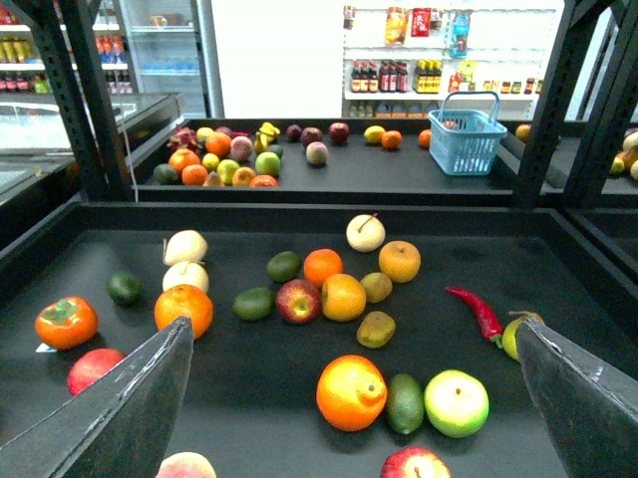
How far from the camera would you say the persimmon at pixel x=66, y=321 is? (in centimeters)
About 63.7 cm.
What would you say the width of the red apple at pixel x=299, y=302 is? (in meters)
About 0.079 m.
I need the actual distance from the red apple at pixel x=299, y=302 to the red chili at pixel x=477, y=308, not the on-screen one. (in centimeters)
About 32.8 cm.
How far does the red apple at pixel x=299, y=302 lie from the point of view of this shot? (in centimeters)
About 68.6 cm.
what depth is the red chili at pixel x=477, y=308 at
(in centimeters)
About 72.9 cm.
